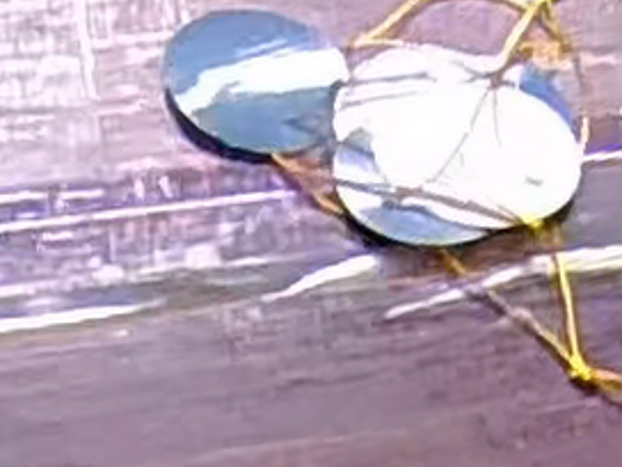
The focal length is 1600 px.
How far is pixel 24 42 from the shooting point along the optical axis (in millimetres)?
444

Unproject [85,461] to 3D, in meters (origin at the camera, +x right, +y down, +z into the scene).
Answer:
(-0.052, 0.052, 0.367)

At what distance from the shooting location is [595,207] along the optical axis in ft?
1.373

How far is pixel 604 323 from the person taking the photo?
400 mm

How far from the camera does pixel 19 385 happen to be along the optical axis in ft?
1.240

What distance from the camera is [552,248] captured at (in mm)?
409

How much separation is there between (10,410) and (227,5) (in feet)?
0.470

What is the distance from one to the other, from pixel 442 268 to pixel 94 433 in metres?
0.098

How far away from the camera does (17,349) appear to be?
0.384 meters

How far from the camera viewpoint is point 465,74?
1.452 feet

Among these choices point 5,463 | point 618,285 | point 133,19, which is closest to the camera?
point 5,463

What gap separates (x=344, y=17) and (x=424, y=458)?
14.1 centimetres

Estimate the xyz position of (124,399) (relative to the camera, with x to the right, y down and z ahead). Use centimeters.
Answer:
(-4.4, 3.9, 37.7)

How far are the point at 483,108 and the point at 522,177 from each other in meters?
0.026

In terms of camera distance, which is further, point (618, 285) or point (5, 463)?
point (618, 285)

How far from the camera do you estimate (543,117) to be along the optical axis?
43.2cm

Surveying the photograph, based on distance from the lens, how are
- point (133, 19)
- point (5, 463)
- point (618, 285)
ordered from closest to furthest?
1. point (5, 463)
2. point (618, 285)
3. point (133, 19)

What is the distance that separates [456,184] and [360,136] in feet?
0.097

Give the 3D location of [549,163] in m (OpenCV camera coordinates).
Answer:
(0.062, -0.018, 0.422)

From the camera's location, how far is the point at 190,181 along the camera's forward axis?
1.372 ft

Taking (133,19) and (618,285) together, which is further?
(133,19)

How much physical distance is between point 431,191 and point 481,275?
1.06 inches
